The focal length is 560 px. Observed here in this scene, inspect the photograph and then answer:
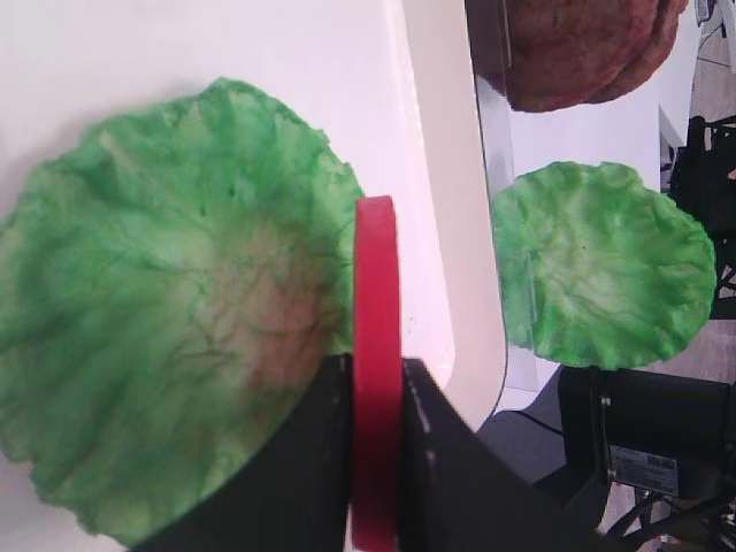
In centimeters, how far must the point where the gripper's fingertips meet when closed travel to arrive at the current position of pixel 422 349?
13.8

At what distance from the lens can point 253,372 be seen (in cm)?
15.4

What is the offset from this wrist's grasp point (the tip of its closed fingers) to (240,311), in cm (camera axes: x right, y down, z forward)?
(-3.5, -1.2, 2.9)

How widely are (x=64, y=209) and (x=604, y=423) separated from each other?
0.433 metres

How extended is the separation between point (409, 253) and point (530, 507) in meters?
0.181

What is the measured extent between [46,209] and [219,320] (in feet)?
0.162

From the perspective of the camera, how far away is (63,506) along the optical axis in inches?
4.64

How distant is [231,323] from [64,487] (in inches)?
1.98

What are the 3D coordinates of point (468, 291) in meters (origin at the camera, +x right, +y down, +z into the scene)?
(0.047, 0.019, 0.266)

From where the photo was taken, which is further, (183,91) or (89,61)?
(183,91)

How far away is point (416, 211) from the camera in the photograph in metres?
0.247

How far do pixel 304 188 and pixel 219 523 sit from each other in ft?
0.374

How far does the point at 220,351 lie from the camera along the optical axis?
14.6 cm

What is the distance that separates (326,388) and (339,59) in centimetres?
14.0

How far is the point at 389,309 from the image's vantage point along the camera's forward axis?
0.333ft

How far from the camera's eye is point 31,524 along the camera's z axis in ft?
0.432

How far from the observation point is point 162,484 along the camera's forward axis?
5.30 inches

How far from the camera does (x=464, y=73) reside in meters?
0.231

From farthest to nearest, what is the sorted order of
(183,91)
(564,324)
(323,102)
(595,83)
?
(564,324), (595,83), (323,102), (183,91)

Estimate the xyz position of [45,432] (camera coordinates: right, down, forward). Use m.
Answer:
(-0.066, 0.037, 0.115)

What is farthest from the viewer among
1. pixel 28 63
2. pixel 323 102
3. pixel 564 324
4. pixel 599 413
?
pixel 599 413

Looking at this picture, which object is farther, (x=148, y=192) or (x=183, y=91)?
(x=183, y=91)

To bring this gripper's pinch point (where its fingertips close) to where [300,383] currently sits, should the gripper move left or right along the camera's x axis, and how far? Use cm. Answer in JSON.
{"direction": "left", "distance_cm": 2.1}

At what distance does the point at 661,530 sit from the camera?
0.443 meters

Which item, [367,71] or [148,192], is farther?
[367,71]

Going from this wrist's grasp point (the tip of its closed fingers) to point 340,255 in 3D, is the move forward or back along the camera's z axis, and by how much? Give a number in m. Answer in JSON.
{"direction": "forward", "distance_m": 0.057}

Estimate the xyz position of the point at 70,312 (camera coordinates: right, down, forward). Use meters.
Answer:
(-0.062, 0.013, 0.118)
